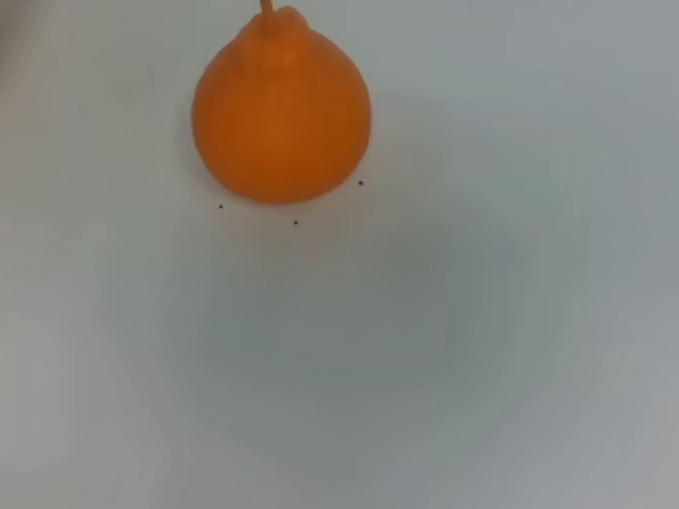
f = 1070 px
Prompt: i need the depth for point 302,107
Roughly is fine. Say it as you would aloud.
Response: Four hundred fifty-six millimetres

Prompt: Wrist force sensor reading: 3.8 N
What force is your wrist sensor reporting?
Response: 3.8 N

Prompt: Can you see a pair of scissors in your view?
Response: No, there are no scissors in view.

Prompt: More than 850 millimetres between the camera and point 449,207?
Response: Nope

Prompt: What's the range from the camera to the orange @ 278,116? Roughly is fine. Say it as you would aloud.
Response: Four hundred fifty-five millimetres

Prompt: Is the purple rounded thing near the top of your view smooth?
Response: The rounded thing near the top looks smooth, but it is orange, not purple.

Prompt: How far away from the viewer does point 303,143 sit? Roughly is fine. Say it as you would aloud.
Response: Four hundred sixty-one millimetres

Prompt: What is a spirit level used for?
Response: A spirit level is used to check whether a surface is perfectly horizontal or vertical.

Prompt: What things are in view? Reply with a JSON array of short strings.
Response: ["rounded orange object with a narrow stem", "small dark dots", "pale grey surface"]

